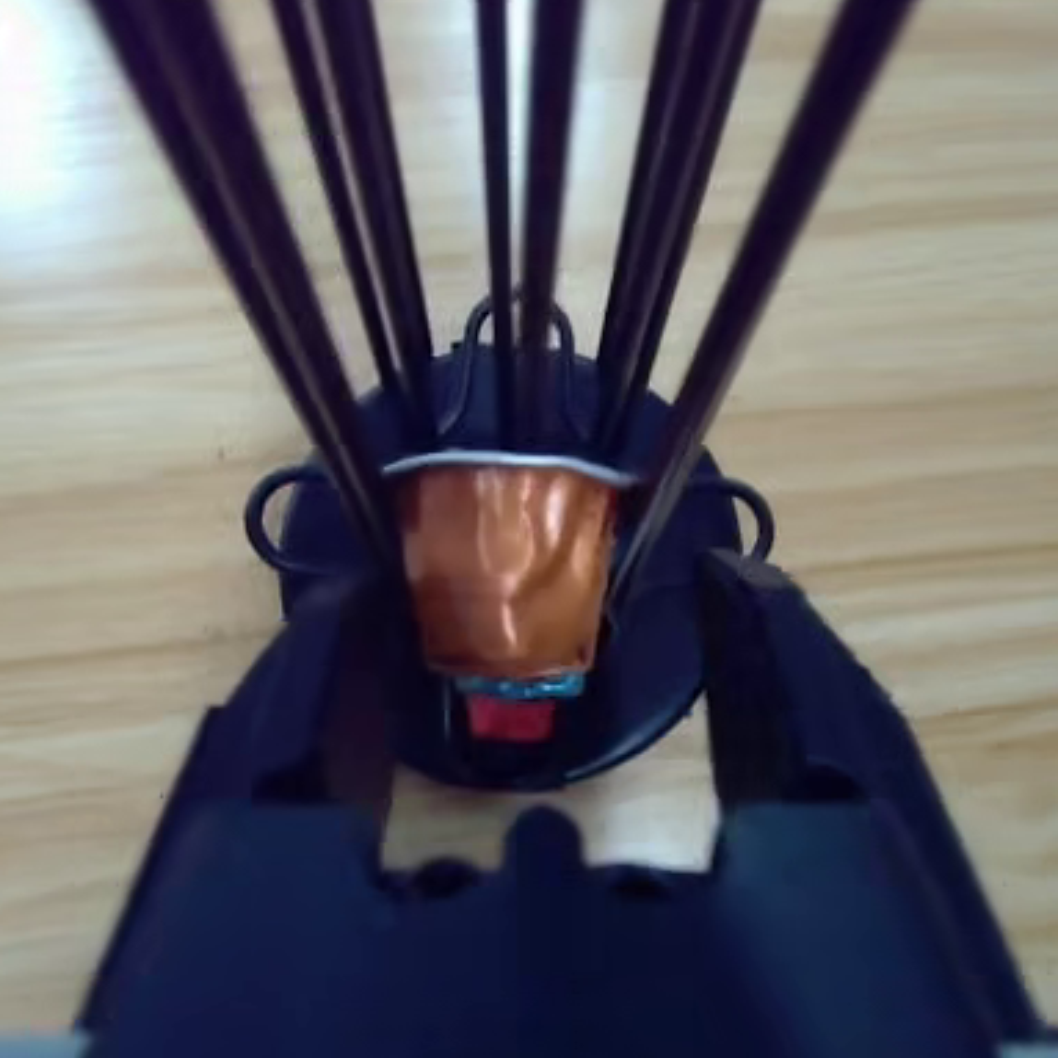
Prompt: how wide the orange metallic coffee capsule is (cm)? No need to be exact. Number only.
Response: 3

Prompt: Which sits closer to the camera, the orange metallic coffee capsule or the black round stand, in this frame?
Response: orange metallic coffee capsule

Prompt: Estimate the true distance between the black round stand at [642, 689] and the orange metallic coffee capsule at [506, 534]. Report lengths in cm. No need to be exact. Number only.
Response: 9

